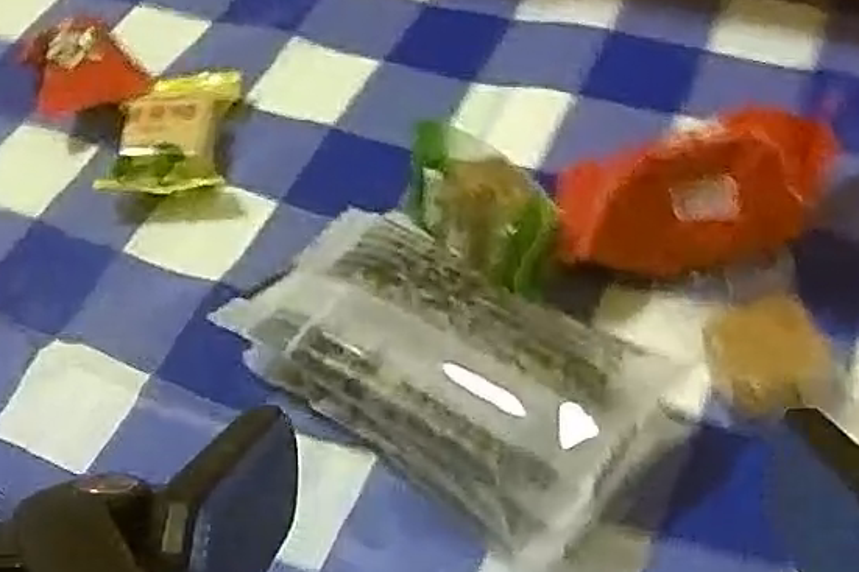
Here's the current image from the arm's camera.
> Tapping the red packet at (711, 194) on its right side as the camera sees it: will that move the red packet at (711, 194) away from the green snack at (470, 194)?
No
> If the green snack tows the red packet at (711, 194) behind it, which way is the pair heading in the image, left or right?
Left
